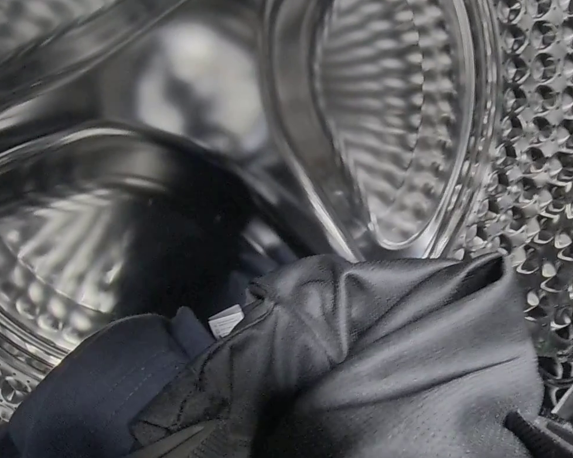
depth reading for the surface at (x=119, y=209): 0.209 m
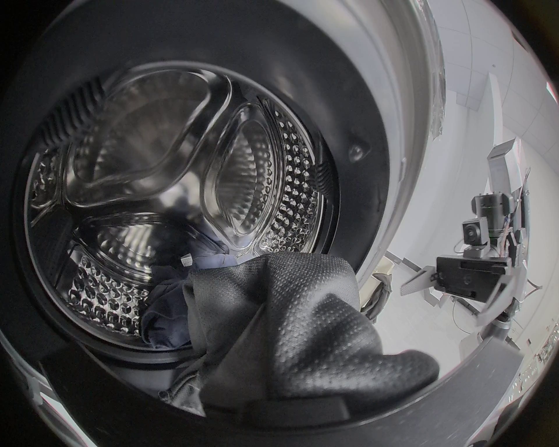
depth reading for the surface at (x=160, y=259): 0.314 m
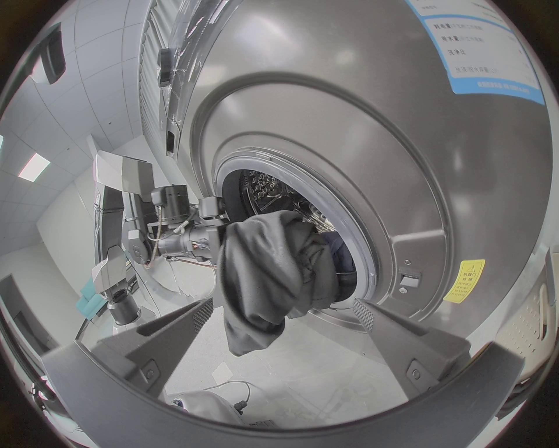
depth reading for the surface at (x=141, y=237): 0.203 m
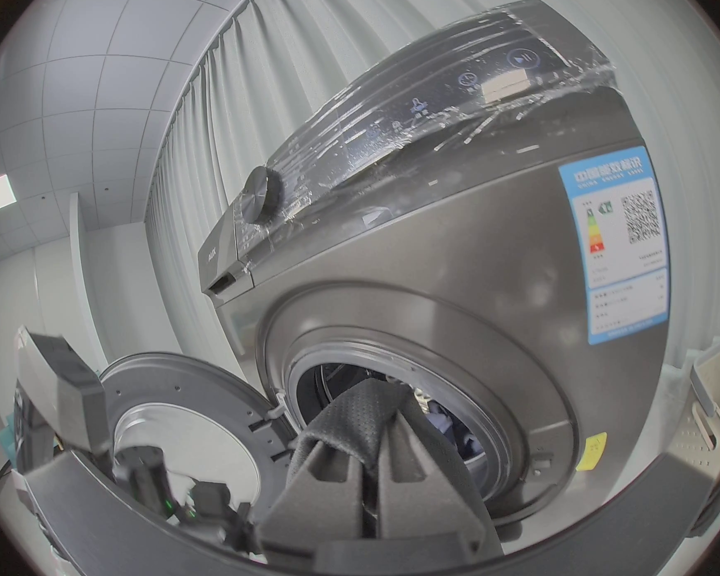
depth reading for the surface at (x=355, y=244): 0.162 m
